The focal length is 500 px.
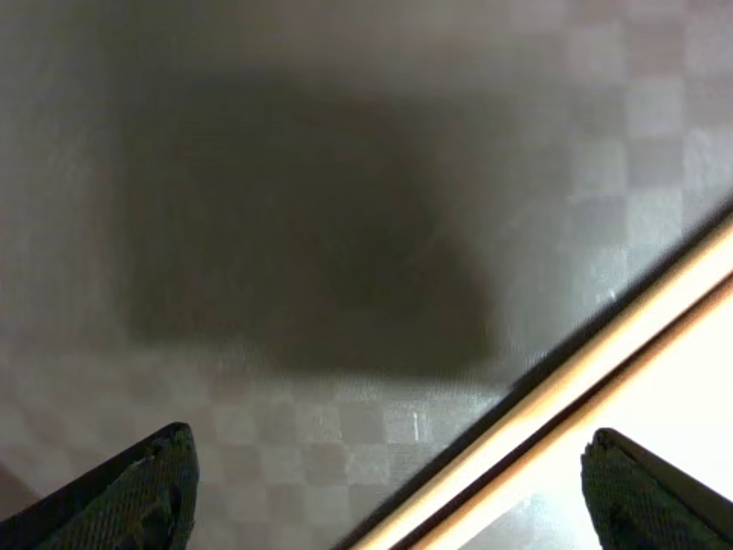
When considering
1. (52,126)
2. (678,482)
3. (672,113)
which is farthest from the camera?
(52,126)

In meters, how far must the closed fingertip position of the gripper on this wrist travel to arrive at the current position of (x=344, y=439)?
0.045

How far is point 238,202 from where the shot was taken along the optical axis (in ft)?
0.428

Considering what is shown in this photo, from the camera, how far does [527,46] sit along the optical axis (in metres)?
0.111

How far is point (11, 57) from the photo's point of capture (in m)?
0.134

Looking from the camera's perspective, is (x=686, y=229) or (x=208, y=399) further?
(x=208, y=399)

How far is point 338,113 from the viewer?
122mm

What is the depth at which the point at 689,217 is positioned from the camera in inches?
4.38

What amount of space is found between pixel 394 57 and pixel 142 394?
0.115 metres

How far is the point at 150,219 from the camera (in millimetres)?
136

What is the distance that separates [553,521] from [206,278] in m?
0.114

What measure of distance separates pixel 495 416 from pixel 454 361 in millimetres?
18

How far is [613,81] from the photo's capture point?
10.9cm

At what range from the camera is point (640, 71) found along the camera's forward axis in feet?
0.353

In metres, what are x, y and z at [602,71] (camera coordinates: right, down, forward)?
(0.053, -0.046, 0.109)

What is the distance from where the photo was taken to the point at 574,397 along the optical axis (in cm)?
12.3

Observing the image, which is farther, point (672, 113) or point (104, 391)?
point (104, 391)

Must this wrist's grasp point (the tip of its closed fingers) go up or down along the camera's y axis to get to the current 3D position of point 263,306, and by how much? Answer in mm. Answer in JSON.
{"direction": "up", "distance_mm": 25}

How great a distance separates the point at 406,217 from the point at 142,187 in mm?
71

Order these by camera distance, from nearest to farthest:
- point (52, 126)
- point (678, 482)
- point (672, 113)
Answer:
point (678, 482) < point (672, 113) < point (52, 126)

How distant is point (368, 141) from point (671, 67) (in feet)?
0.230

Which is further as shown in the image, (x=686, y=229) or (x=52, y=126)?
(x=52, y=126)

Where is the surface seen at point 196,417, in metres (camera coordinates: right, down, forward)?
(-0.049, 0.041, 0.144)

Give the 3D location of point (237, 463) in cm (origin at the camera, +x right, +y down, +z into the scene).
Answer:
(-3.7, 5.4, 14.5)

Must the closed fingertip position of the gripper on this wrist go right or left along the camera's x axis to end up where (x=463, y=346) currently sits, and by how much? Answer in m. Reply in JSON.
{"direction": "right", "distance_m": 0.021}

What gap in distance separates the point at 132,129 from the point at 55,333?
0.064 metres

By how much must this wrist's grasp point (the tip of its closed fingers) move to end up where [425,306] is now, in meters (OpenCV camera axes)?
(0.011, -0.026, 0.031)
